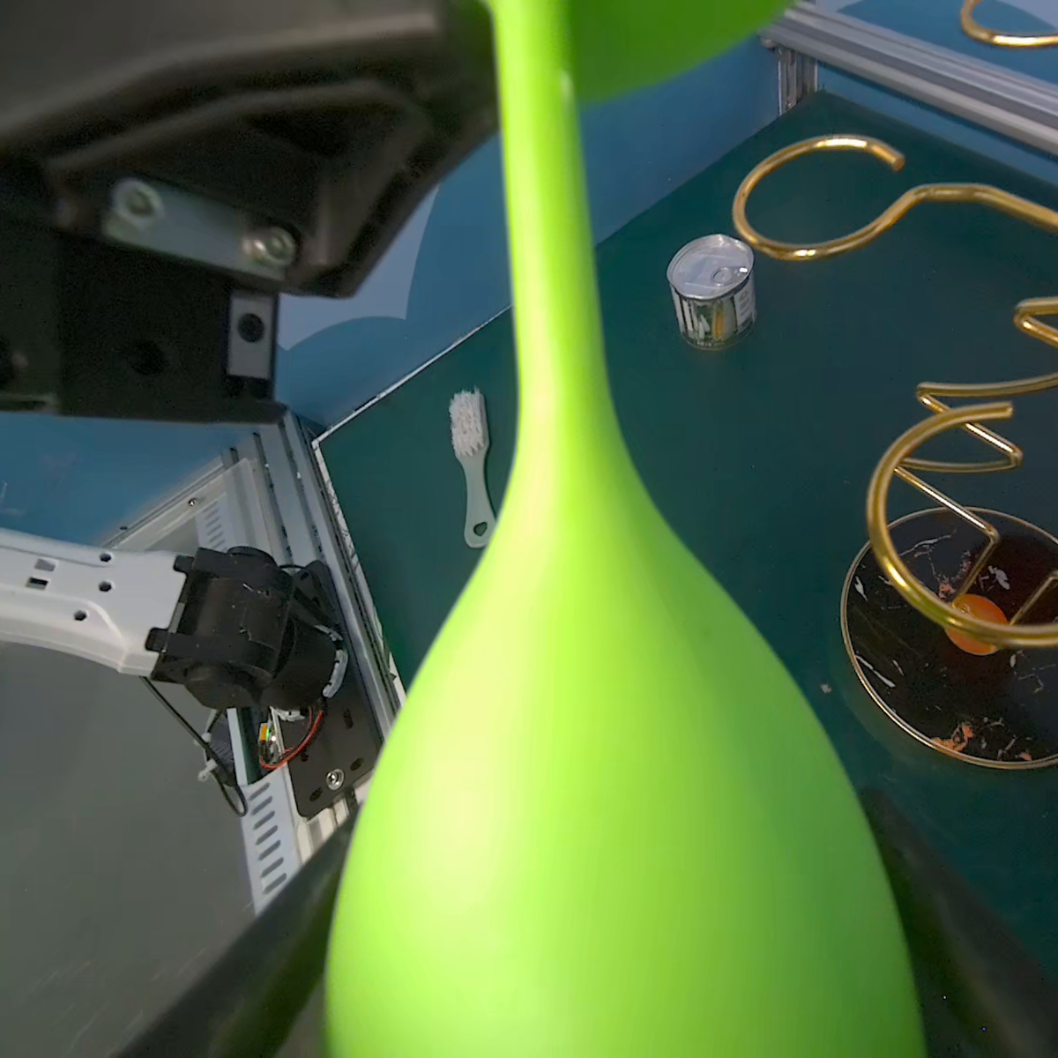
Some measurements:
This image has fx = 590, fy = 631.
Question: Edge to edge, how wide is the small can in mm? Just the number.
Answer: 69

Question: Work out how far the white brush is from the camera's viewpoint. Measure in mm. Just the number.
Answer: 585

